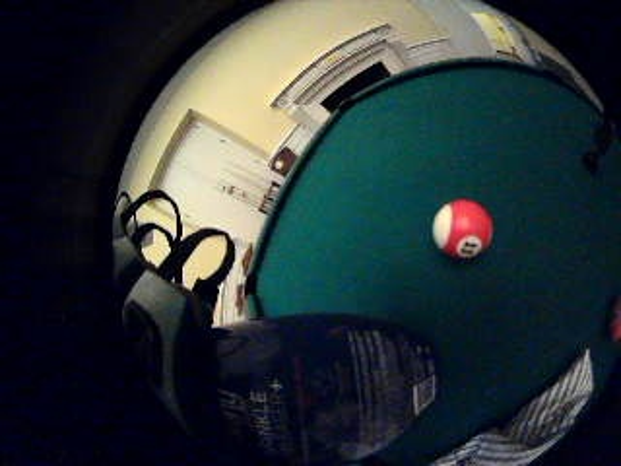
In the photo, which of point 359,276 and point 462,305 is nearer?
point 462,305

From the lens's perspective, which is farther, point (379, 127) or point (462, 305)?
point (379, 127)

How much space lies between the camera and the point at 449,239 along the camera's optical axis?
0.124m

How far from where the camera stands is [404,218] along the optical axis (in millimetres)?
226

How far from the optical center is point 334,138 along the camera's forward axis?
61.3 cm

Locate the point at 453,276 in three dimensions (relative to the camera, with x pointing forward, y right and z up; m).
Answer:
(0.153, 0.097, -0.046)

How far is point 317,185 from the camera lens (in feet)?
1.625

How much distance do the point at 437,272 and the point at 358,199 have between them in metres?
0.214

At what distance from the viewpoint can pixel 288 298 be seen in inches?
14.34

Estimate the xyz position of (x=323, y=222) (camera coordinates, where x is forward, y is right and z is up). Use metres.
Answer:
(0.376, -0.099, 0.031)

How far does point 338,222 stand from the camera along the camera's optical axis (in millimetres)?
332

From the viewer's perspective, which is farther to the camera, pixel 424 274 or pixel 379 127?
pixel 379 127

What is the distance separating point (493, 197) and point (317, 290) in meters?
0.331

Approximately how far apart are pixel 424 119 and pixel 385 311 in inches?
15.39

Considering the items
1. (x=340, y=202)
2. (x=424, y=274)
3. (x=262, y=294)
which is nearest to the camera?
(x=424, y=274)

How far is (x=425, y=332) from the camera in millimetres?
145

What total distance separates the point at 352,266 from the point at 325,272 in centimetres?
7.4

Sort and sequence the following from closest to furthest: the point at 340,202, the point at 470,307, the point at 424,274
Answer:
the point at 470,307
the point at 424,274
the point at 340,202

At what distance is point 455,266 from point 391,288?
8.5cm

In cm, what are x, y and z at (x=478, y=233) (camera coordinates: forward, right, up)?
(10.8, 9.3, 0.1)

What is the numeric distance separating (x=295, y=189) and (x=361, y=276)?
58.6cm

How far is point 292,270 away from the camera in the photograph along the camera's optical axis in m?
0.398

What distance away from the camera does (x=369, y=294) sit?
8.48 inches
